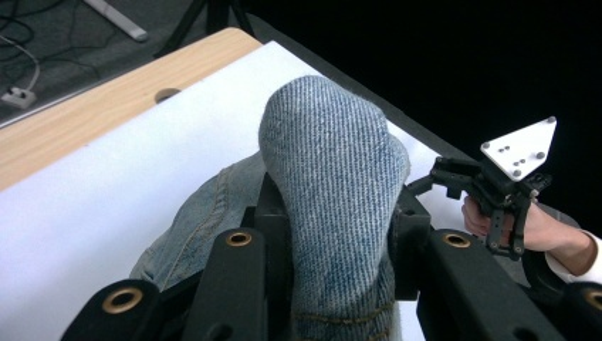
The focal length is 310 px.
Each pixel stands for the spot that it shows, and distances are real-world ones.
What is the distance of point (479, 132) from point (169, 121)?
3.938ft

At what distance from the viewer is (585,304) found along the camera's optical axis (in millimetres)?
55

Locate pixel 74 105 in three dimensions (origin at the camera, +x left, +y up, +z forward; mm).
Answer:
(324, 93, 438)

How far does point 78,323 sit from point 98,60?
1.61 meters

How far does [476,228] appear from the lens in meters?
0.40

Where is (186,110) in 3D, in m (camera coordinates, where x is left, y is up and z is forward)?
(0.173, 0.092, 0.465)

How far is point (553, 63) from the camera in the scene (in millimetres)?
953

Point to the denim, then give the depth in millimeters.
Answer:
(334, 185), 68 millimeters

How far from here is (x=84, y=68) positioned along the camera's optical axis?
1.28 m

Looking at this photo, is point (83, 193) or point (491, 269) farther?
point (83, 193)

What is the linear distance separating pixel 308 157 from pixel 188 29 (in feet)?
5.34

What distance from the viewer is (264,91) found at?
53.7 cm

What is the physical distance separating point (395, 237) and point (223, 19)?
171.0 centimetres

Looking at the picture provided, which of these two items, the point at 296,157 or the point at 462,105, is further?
the point at 462,105

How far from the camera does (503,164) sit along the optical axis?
0.32m

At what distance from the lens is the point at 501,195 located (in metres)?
0.34

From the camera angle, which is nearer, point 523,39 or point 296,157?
point 296,157

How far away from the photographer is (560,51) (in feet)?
3.04
